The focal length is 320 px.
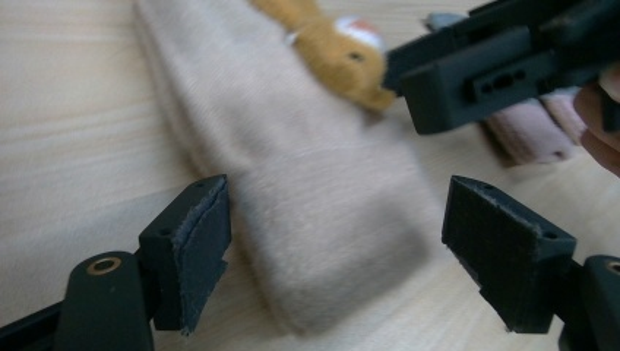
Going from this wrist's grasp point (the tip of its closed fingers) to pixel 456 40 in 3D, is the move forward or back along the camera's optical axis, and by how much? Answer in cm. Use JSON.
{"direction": "forward", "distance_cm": 4.6}

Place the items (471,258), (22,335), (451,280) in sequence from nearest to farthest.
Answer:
(22,335), (471,258), (451,280)

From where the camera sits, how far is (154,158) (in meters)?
0.122

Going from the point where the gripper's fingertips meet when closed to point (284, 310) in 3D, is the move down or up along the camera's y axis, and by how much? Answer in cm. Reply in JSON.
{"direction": "down", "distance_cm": 3.5}

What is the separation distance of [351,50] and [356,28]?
1.0cm

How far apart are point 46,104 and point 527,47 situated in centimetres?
17.1

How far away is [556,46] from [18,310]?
18.2 cm

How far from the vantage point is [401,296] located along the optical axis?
0.141 metres

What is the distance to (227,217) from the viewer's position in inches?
3.63

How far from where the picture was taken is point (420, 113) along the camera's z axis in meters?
0.117

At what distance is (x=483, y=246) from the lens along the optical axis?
0.084 m

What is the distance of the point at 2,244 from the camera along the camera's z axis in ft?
0.298

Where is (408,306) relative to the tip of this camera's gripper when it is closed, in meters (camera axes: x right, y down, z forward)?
(0.034, 0.050, 0.026)

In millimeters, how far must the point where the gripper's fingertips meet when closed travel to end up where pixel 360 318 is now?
54

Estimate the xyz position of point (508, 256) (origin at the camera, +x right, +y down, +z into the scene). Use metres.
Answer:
(0.047, 0.019, 0.075)

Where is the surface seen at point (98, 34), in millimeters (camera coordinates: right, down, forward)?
(-92, -61, 136)

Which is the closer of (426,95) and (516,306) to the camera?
(516,306)

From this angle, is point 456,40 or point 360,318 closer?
point 360,318

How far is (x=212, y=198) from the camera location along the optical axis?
0.082 meters

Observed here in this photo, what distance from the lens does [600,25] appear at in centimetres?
10.1

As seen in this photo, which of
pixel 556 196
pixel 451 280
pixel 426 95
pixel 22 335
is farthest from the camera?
pixel 556 196

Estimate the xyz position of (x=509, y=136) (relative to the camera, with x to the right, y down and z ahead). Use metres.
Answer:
(0.141, -0.027, 0.223)

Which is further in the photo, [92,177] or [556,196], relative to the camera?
[556,196]

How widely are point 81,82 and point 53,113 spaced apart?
0.057 feet

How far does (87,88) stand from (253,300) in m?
0.104

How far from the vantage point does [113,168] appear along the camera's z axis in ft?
0.373

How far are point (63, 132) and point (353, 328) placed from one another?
0.426 ft
